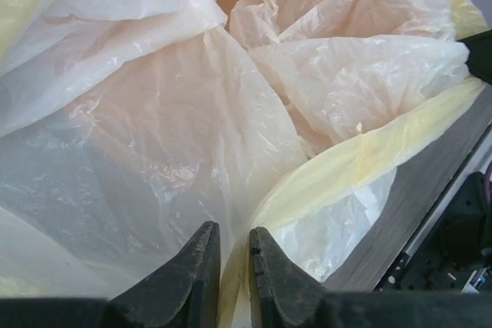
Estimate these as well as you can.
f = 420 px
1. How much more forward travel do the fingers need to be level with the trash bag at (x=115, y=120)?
To be level with the trash bag at (x=115, y=120), the gripper must still advance 103 mm.
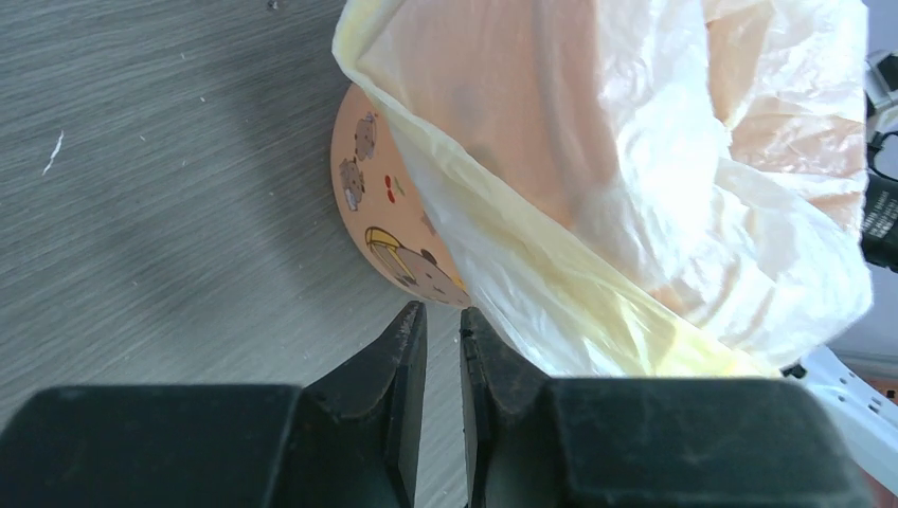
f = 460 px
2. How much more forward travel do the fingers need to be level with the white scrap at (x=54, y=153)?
To be level with the white scrap at (x=54, y=153), the gripper must still advance 118 mm.
